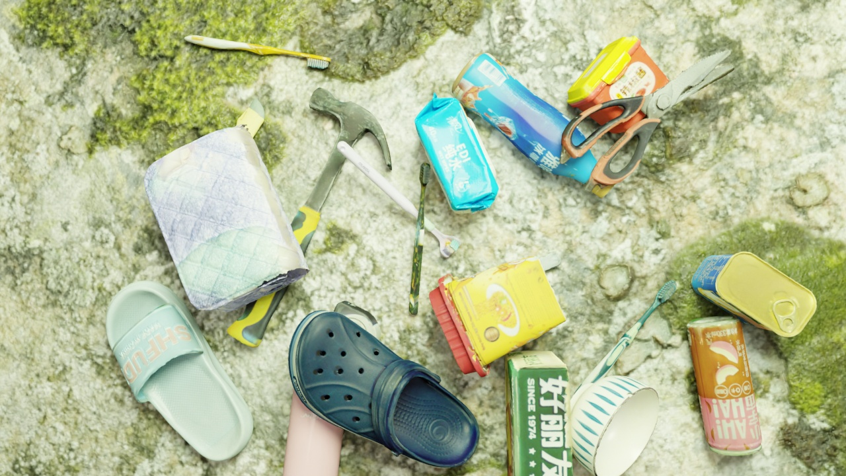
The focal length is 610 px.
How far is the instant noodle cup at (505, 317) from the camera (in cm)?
67.7
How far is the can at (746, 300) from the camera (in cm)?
67.7
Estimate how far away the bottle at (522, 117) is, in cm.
71.1
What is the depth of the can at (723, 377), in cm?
68.7
